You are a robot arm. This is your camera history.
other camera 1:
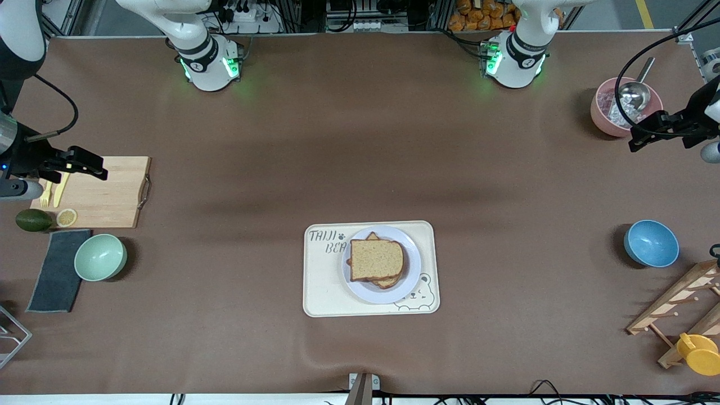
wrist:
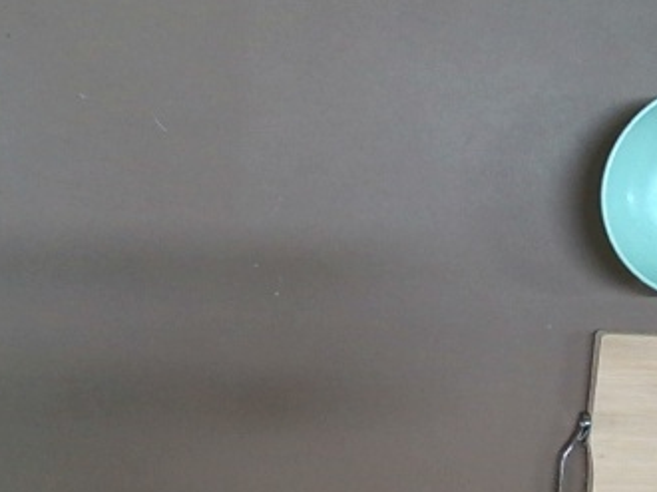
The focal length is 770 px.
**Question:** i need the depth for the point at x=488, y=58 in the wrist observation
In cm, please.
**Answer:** 51.8 centimeters

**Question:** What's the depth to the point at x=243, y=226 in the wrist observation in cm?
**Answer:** 54.2 centimeters

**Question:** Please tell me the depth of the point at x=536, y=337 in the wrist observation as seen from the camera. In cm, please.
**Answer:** 52.9 centimeters

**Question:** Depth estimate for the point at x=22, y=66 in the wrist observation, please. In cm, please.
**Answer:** 54.8 centimeters

